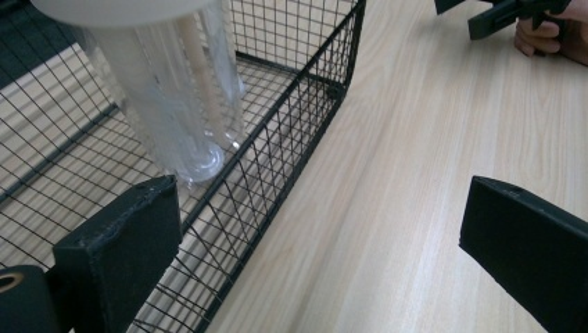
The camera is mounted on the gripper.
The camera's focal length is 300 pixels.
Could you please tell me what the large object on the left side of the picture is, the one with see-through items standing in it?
A wire mesh basket
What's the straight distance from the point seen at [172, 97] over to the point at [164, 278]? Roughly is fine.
roughly 133 mm
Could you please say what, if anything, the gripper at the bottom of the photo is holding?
The gripper doesn't appear to be holding anything between its jaws.
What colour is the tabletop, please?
The tabletop is a light beige wood colour.
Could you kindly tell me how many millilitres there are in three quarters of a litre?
750 millilitres
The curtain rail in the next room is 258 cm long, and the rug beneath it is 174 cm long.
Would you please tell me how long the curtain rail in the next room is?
258 cm
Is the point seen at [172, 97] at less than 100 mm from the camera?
no
